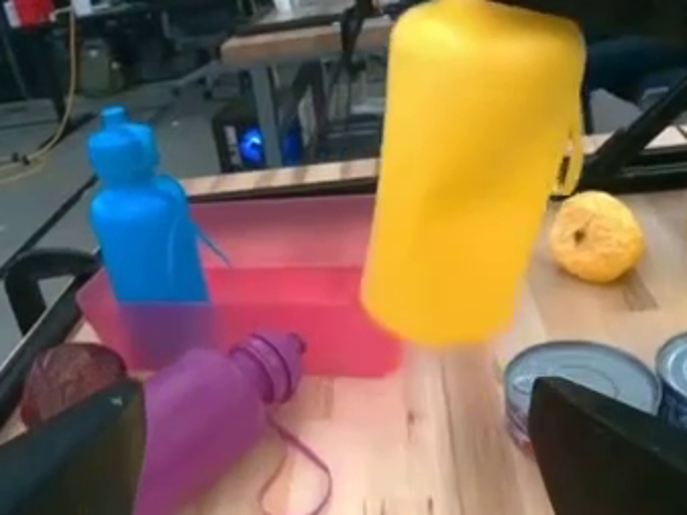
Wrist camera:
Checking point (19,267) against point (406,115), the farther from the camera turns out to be point (19,267).
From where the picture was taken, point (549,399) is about 4in away.
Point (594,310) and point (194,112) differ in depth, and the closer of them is point (594,310).
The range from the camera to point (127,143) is 18in.
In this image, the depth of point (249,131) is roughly 98in.
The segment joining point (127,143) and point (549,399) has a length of 16in.
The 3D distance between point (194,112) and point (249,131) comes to 81in.
